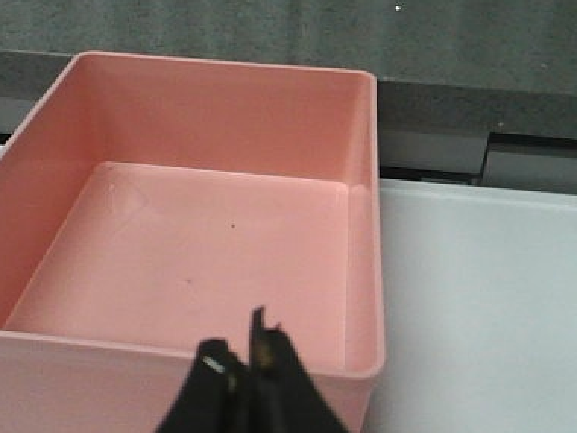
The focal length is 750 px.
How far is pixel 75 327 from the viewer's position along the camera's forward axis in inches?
18.63

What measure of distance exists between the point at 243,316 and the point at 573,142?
1.069 ft

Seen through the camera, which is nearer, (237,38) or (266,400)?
(266,400)

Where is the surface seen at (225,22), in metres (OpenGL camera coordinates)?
(-0.058, 0.179, -0.682)

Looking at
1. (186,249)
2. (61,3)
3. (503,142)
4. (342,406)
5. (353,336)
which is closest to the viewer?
(342,406)

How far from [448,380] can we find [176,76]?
304 mm

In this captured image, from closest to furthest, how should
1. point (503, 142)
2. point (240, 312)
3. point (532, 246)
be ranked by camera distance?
point (240, 312) < point (532, 246) < point (503, 142)

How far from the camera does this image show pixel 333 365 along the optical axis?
1.519 ft

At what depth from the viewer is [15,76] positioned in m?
0.614

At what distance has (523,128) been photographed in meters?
0.611

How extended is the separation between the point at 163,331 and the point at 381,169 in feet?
0.888

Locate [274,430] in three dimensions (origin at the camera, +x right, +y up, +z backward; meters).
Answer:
(-0.002, -0.025, -0.087)

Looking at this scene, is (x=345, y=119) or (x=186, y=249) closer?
(x=186, y=249)

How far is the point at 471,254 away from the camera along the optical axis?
0.568 meters

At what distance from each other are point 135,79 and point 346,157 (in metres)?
0.182

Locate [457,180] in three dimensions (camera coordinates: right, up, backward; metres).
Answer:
(0.144, 0.032, -0.654)

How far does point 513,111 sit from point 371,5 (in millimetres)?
205

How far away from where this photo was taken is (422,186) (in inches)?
25.18

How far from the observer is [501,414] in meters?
0.449

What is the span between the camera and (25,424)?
0.374 m

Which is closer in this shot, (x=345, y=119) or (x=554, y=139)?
(x=345, y=119)

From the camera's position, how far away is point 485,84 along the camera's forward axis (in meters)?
0.599

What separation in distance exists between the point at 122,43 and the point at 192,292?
244 millimetres
